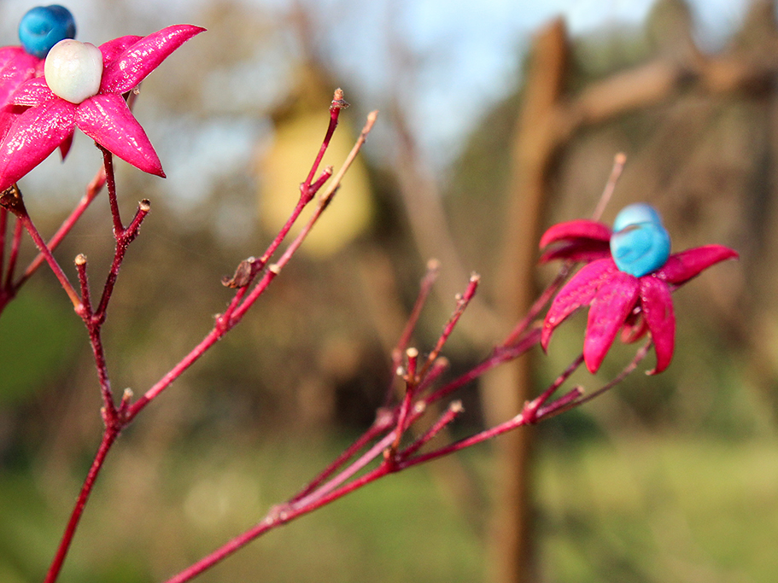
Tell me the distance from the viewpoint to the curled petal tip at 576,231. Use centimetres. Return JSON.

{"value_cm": 13.3}

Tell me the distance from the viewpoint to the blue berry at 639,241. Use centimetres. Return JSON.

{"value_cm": 12.7}

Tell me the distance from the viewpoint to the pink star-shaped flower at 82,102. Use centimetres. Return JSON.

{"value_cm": 11.6}

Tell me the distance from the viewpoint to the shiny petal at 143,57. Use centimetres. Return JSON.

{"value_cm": 11.8}

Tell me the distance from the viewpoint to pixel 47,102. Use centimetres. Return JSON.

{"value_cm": 11.7}

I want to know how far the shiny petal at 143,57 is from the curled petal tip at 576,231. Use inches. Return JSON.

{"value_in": 2.2}

